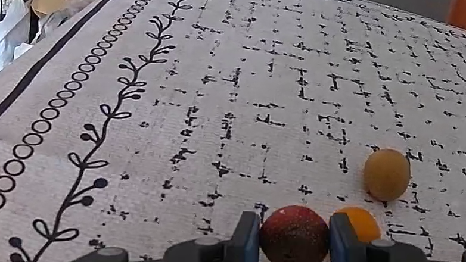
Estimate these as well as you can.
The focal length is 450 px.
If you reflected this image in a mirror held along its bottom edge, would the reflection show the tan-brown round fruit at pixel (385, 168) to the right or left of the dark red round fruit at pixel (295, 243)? Right.
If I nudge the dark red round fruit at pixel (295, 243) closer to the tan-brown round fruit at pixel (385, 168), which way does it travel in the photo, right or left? Right.
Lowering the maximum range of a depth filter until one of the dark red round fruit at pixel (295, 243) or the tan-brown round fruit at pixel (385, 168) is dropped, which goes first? The tan-brown round fruit.
